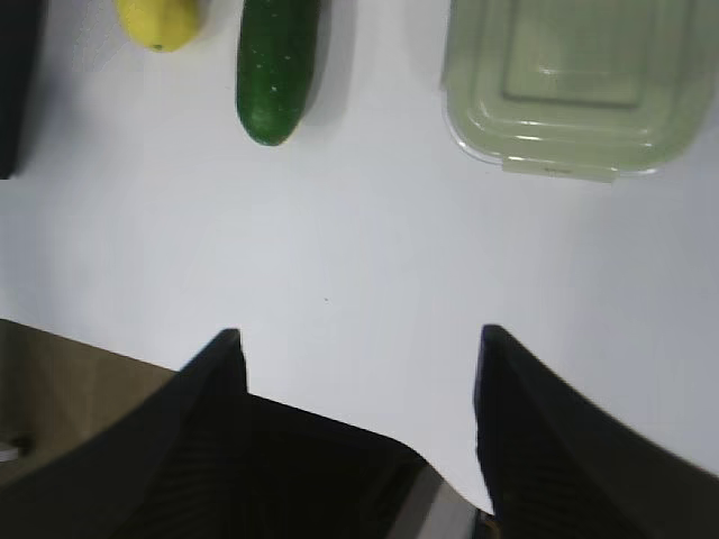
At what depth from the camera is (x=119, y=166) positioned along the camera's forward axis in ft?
1.25

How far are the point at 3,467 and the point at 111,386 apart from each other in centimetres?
52.2

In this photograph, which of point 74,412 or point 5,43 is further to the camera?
point 74,412

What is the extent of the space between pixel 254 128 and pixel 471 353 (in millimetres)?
171

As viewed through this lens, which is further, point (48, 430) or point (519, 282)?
point (48, 430)

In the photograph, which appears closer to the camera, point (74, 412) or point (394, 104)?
point (394, 104)

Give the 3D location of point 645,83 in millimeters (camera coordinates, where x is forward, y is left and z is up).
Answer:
(217, -110, 65)

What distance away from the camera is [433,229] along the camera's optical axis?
1.010ft

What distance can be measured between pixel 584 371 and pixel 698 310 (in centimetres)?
6.0

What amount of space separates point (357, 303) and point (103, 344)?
0.20 m

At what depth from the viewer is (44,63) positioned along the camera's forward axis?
398 millimetres

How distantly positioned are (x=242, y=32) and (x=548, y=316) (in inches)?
8.82

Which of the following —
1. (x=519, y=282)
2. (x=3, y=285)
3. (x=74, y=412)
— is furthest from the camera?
(x=74, y=412)

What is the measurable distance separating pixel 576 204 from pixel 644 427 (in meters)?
0.12

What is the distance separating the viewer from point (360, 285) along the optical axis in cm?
32.6

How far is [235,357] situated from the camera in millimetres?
106

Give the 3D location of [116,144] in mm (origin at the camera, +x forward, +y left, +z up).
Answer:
(382, 169, 72)

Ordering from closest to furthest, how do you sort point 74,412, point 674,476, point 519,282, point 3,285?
point 674,476 < point 519,282 < point 3,285 < point 74,412

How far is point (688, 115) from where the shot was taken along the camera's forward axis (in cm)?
21.4

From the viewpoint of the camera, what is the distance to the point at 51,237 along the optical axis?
41.1 centimetres

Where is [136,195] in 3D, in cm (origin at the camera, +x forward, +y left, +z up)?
(38.0, 15.4, 3.7)

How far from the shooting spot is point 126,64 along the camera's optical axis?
373mm

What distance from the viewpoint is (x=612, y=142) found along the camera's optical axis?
22.2cm
